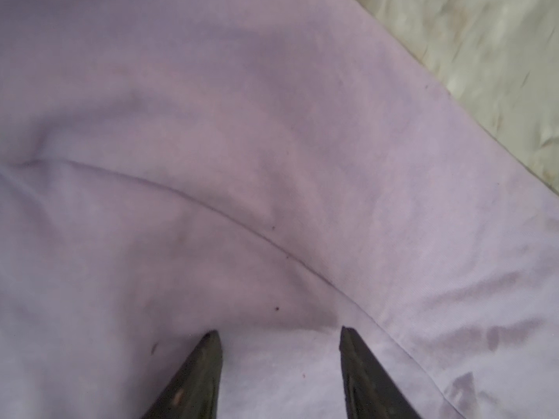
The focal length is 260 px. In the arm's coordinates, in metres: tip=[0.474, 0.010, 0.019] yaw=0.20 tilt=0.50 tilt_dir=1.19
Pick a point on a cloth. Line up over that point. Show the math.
Cloth: at (192, 157)
Spot straight below the gripper: (270, 333)
Gap right in the picture ≈ -0.027 m
Gap up in the picture ≈ 0.063 m
Picture right, in the arm's axes = (cos(yaw), sin(yaw)) = (cos(0.20), sin(0.20)) = (0.980, 0.199)
Picture up, in the arm's axes = (-sin(yaw), cos(yaw)) = (-0.199, 0.980)
Move = gap right * picture right + gap up * picture up = -0.027 * (0.980, 0.199) + 0.063 * (-0.199, 0.980) = (-0.039, 0.056) m
New position = tip + move = (0.474, 0.010) + (-0.039, 0.056) = (0.435, 0.066) m
Length of the move = sqrt((-0.039)^2 + 0.056^2) = 0.068 m
Lined up to begin with (within 0.02 m)? 0.068 >= 0.02, so no
